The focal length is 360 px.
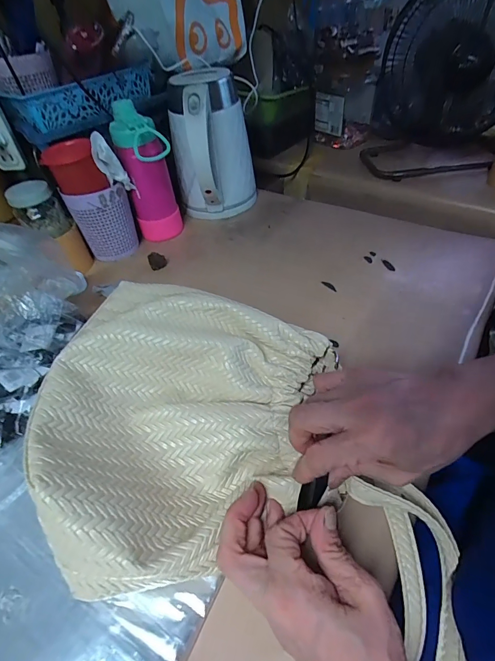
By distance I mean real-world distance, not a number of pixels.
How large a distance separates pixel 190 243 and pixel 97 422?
16.19 inches

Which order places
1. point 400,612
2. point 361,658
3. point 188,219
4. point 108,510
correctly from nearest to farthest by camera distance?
1. point 361,658
2. point 108,510
3. point 400,612
4. point 188,219

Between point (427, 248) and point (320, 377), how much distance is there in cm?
38.1

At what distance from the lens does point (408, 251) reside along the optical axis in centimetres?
54.6

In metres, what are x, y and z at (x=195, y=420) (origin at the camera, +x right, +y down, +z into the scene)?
(-0.045, 0.079, 0.312)

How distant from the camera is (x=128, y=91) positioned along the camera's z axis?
599mm

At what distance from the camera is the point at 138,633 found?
24.8cm

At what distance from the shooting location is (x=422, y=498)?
0.28 m

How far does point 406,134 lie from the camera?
35.39 inches

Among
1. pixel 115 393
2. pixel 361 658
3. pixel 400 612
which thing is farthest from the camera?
pixel 115 393

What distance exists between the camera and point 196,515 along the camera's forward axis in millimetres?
278

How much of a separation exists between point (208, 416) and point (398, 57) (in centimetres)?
85.0

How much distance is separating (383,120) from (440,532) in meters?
1.01

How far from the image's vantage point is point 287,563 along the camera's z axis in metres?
0.22

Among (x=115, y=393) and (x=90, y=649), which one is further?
(x=115, y=393)

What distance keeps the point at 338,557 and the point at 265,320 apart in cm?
20.2

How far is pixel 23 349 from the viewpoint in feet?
1.34

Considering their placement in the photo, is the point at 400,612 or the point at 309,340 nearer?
the point at 400,612

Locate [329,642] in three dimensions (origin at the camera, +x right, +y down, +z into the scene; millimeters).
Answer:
(45, 173, 197)

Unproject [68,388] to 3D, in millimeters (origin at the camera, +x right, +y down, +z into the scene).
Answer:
(-150, 48, 297)

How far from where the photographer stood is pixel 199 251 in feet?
2.01

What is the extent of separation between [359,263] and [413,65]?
544mm
